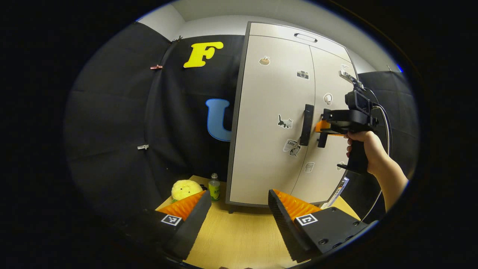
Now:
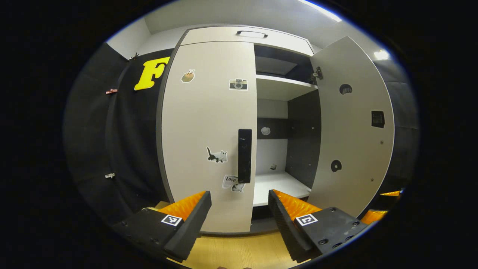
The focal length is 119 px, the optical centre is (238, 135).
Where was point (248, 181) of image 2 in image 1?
[306, 144]
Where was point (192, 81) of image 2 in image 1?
[268, 65]
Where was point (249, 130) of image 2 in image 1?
[312, 106]
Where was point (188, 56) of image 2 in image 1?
[258, 45]
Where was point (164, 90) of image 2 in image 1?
[243, 68]
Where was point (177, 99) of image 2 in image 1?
[256, 76]
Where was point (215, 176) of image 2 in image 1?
[279, 139]
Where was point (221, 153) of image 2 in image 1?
[288, 120]
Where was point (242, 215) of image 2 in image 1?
[288, 181]
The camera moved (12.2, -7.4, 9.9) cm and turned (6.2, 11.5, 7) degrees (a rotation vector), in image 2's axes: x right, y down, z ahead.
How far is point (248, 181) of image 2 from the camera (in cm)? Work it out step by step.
Same point in image 1: (306, 144)
Lens distortion: too large to triangulate
Depth ≈ 26.4 cm
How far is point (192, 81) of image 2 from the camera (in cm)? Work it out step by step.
Same point in image 1: (268, 65)
Lens distortion: too large to triangulate
Depth ≈ 26.9 cm
